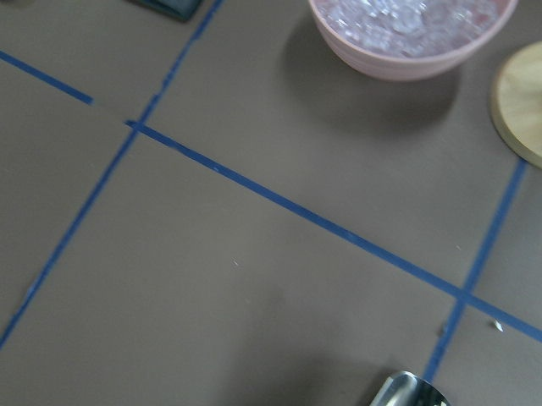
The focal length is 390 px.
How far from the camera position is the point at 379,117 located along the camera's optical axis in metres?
0.440

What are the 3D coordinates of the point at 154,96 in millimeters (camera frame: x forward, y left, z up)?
(474, 142, 127)

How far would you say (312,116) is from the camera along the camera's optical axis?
0.448 meters

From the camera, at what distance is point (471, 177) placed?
0.414m

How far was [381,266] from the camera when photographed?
40.2cm

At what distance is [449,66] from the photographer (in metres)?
0.371

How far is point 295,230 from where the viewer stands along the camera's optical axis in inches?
16.53

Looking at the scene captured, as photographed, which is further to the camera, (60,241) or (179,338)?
(60,241)

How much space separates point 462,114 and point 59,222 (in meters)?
0.469

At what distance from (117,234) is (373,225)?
0.281 meters

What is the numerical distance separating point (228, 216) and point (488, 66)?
338mm

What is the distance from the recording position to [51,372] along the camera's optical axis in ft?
1.345

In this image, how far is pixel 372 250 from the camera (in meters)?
0.407

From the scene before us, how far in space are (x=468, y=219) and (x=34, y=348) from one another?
47.8cm

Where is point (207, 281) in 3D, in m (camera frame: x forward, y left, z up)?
(0.417, 0.068, -0.085)

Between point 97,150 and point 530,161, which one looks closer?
point 530,161

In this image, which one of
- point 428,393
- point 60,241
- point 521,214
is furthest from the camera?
point 60,241

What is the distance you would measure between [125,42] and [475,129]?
0.431 metres

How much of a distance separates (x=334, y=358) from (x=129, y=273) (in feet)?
0.765

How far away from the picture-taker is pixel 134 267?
1.403 feet

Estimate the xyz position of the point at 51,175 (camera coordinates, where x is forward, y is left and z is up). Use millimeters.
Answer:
(464, 262, 31)

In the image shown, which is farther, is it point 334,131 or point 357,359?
point 334,131

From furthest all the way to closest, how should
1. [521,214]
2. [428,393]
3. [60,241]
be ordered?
1. [60,241]
2. [521,214]
3. [428,393]
